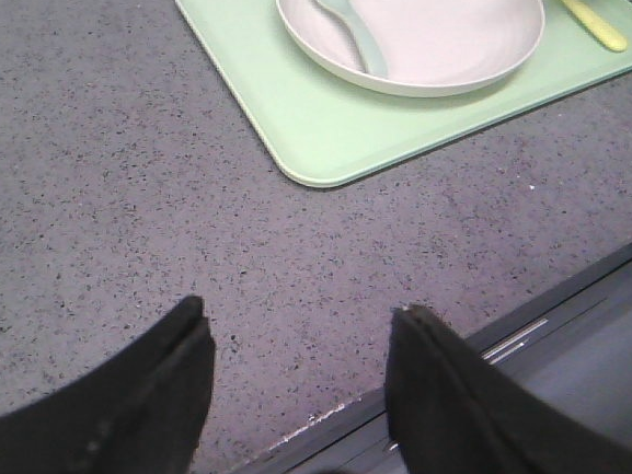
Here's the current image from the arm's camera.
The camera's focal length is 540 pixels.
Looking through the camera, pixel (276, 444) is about 28 cm away.
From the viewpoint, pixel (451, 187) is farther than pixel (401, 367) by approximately 27 cm.
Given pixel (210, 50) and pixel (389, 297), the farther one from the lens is pixel (210, 50).
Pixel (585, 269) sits 35 cm from the camera.
